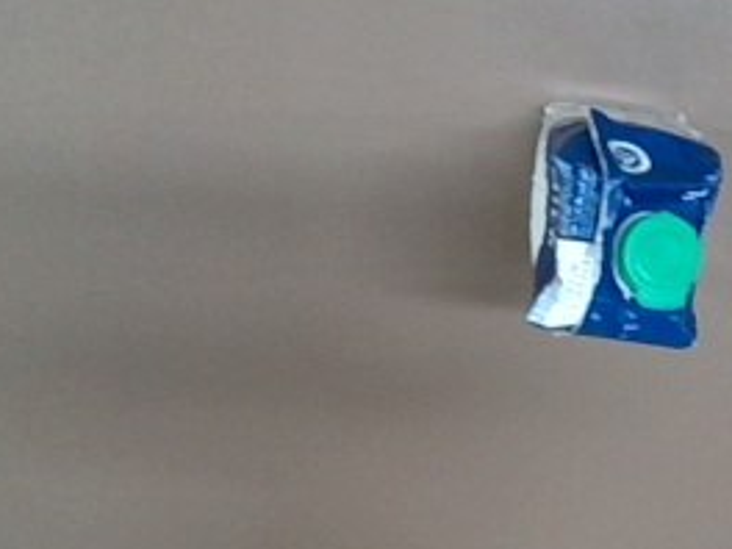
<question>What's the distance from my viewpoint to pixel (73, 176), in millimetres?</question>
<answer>624 mm.</answer>
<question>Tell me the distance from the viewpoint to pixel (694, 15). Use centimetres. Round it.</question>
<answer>55 cm.</answer>
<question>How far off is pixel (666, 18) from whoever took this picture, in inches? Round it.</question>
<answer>22 in.</answer>
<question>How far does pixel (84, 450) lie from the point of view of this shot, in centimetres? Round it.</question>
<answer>66 cm.</answer>
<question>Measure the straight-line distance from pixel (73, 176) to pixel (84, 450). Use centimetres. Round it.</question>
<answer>16 cm.</answer>
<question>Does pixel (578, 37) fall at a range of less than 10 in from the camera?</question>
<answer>No.</answer>
